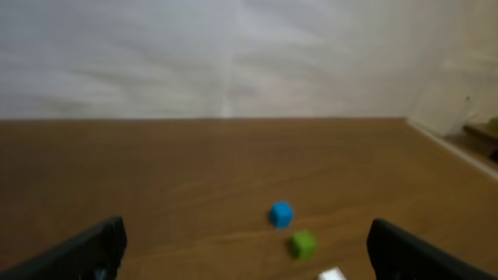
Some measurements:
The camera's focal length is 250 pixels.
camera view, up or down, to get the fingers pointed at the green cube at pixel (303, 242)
Down
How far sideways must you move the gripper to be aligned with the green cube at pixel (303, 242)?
7.1 centimeters to the right
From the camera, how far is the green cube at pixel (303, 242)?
34.5 centimeters
